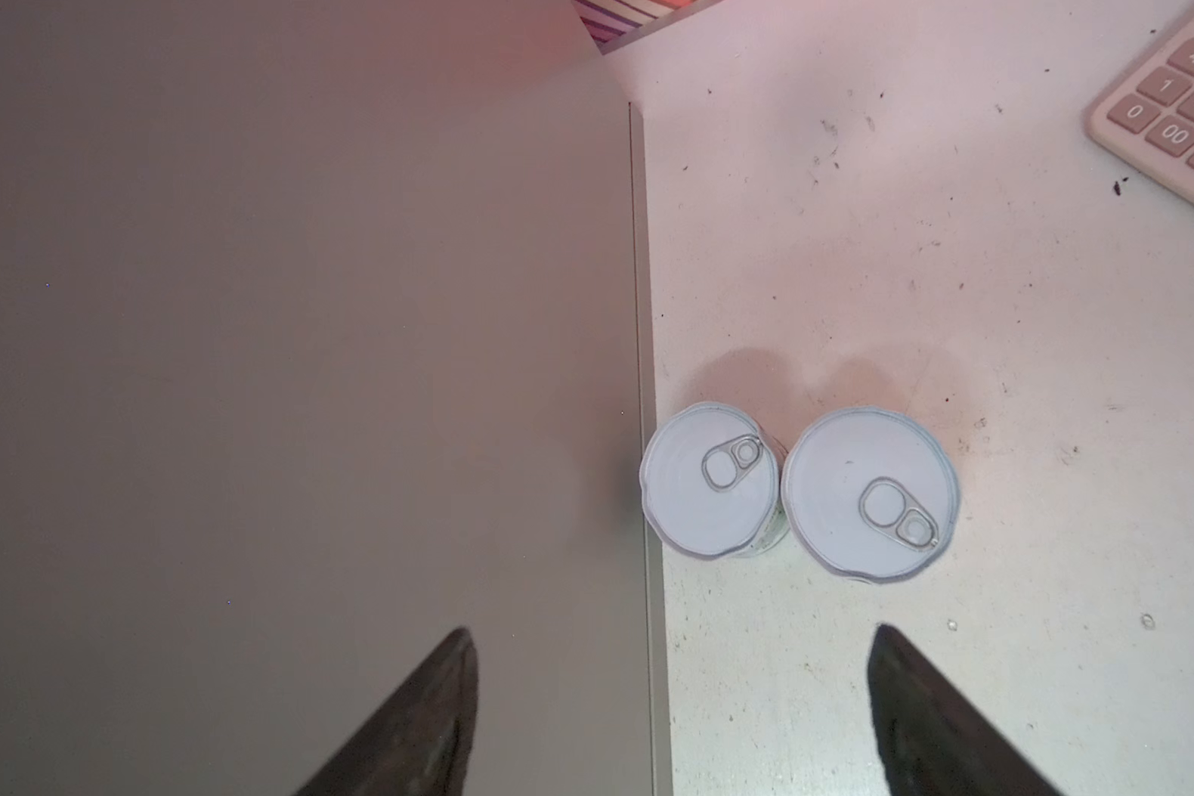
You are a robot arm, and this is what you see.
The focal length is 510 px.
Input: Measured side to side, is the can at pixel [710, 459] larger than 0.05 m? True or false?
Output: True
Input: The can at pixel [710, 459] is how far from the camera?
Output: 263 mm
